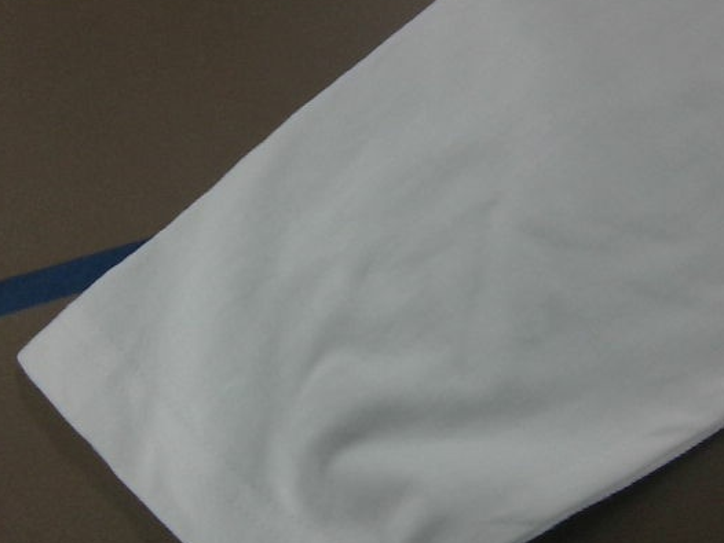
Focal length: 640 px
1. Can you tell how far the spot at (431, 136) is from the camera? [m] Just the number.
0.194
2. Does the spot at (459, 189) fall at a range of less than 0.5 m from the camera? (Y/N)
Y.
